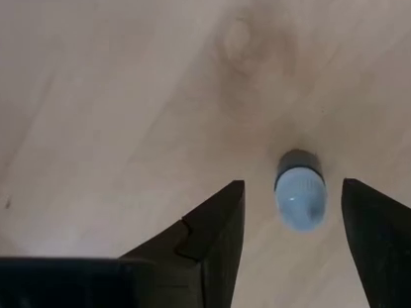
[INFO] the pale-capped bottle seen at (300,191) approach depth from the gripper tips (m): 0.006
